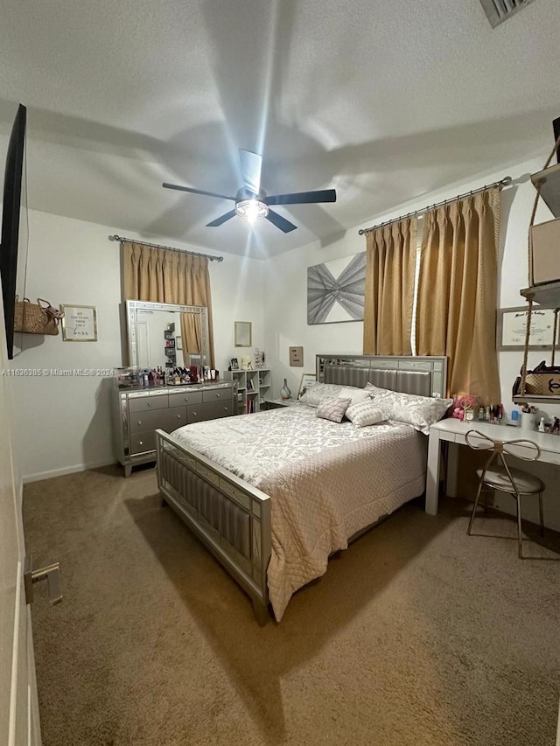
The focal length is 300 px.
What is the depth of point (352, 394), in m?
3.104
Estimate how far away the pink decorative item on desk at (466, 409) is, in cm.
271.5
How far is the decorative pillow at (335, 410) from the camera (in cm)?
295.7
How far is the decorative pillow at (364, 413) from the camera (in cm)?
272.5
